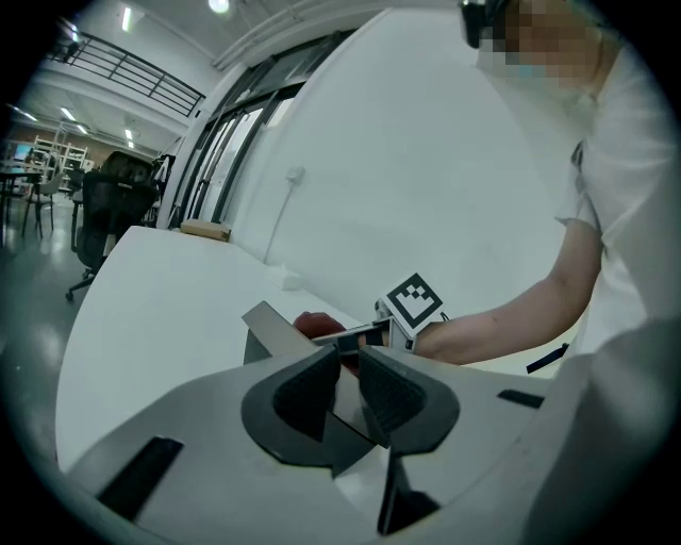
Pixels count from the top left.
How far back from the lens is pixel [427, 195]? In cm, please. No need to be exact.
Maybe 54 cm.
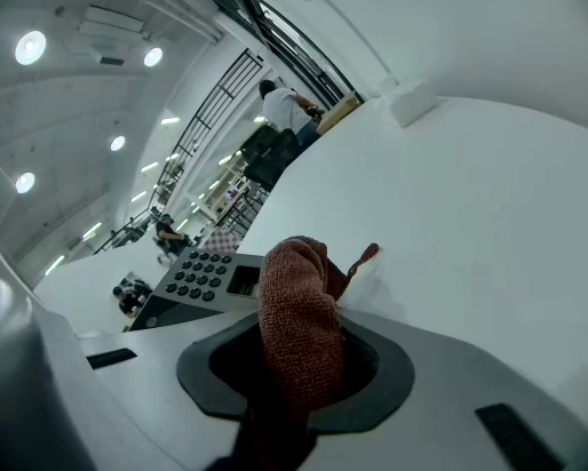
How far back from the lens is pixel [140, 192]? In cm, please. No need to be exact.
Maybe 505 cm.
